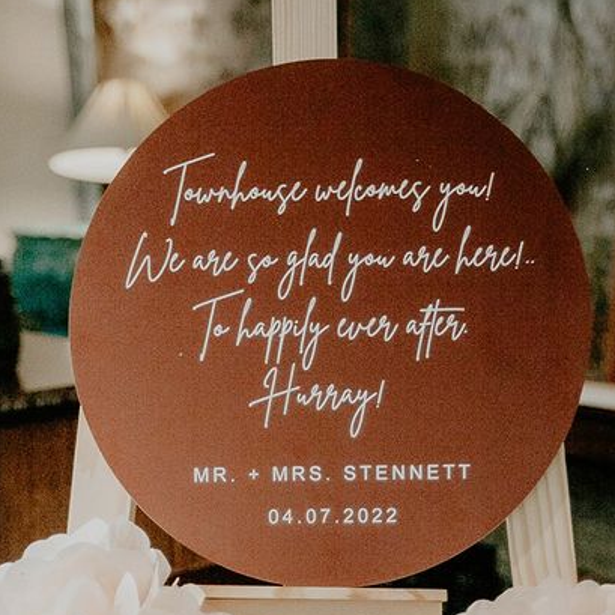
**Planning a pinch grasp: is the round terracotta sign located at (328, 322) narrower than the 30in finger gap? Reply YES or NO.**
YES

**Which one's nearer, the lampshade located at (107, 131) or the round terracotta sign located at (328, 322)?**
The round terracotta sign, I think.

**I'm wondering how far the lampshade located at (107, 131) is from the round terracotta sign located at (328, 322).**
Approximately 148.9cm.

